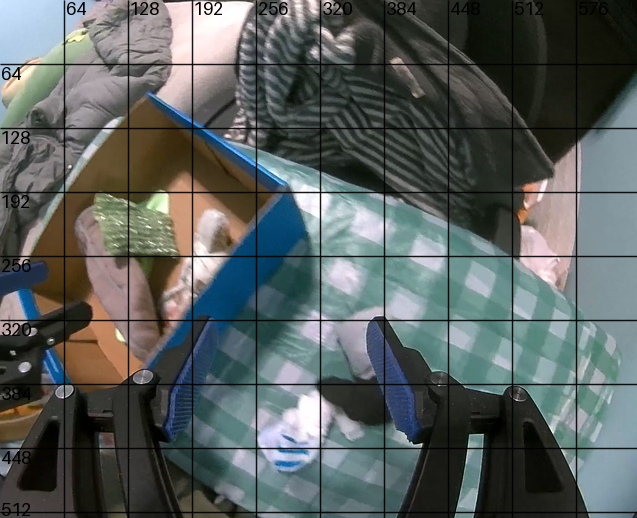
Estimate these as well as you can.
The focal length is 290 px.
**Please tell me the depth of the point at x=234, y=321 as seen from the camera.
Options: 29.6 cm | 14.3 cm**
29.6 cm

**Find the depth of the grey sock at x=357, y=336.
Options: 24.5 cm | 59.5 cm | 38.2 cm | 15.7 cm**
24.5 cm

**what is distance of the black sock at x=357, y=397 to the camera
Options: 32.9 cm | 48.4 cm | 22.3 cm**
22.3 cm

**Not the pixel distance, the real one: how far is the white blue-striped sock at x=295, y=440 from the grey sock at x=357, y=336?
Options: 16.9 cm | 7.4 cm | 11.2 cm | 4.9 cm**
11.2 cm

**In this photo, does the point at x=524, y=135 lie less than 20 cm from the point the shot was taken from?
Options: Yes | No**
No

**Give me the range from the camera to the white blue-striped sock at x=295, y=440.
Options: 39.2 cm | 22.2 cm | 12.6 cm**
22.2 cm

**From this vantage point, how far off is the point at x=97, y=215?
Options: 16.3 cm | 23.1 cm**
23.1 cm

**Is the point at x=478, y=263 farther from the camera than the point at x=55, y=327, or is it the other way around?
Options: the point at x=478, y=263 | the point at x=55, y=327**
the point at x=478, y=263

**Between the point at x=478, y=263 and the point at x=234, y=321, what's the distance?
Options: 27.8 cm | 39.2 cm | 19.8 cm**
27.8 cm

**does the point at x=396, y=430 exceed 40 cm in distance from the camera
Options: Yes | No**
No

